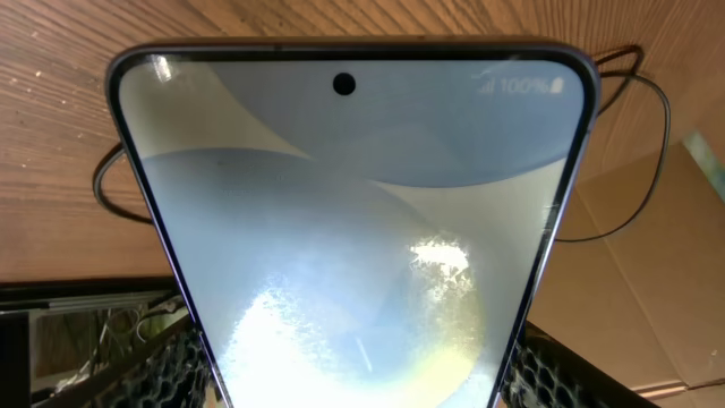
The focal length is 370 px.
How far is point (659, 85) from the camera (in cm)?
42.7
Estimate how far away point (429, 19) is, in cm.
21.0
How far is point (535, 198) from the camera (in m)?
0.063
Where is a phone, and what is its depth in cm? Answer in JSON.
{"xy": [356, 166], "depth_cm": 6.3}
